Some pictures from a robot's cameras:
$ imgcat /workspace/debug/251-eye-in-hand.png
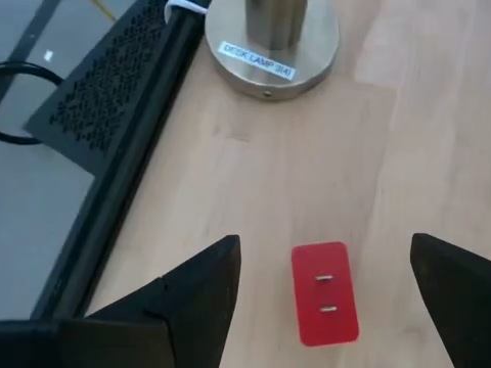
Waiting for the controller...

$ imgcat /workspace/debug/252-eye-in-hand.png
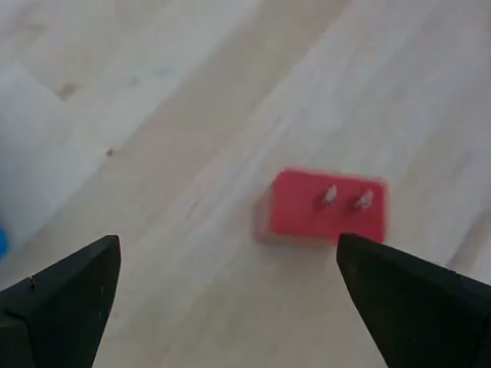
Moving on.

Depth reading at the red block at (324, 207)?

About 0.129 m

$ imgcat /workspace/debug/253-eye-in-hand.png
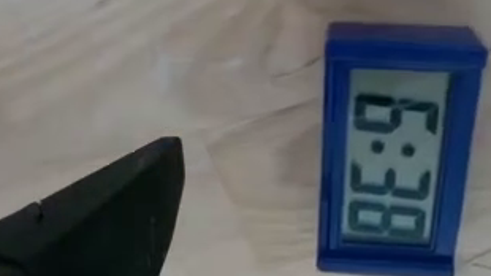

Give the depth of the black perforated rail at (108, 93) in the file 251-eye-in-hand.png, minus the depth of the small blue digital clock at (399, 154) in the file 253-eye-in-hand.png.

0.430 m

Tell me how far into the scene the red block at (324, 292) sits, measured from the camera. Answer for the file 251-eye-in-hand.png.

About 0.151 m

